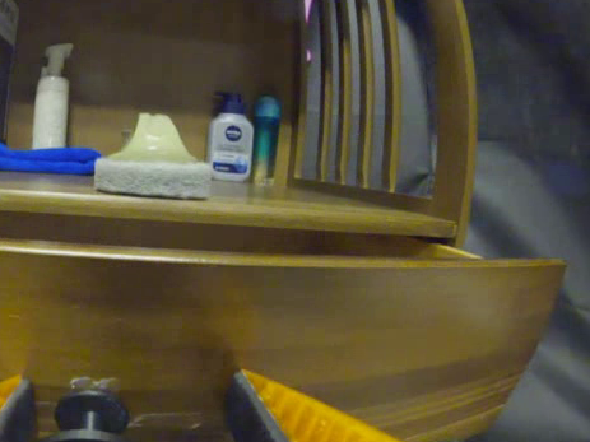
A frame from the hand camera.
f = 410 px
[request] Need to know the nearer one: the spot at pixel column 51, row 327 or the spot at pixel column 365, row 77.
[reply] The spot at pixel column 51, row 327, by the look of it.
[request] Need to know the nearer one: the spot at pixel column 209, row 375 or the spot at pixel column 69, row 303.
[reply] The spot at pixel column 69, row 303, by the look of it.
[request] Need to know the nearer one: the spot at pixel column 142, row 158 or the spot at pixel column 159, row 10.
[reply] The spot at pixel column 142, row 158, by the look of it.
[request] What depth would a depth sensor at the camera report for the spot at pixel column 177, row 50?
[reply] About 0.529 m.
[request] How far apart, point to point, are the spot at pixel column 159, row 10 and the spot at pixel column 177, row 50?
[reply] I get 0.078 m.
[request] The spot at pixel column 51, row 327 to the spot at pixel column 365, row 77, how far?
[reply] About 0.428 m.
